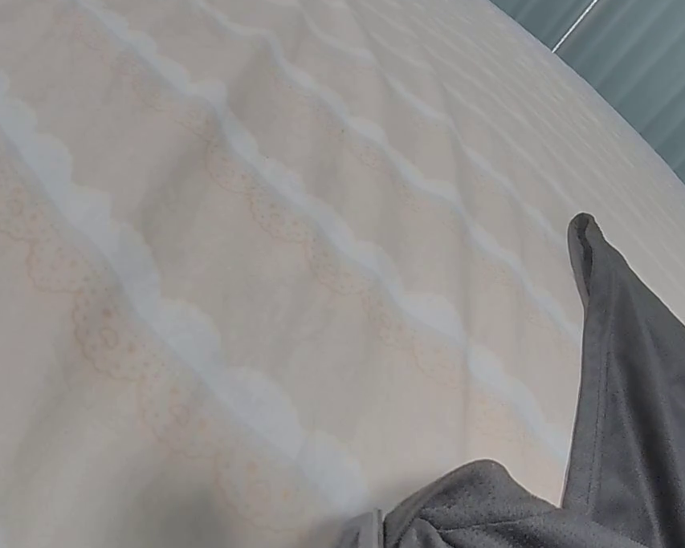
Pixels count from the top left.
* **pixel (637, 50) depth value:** 43 inches
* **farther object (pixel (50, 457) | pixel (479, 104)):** Pixel (479, 104)
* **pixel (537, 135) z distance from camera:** 15 inches
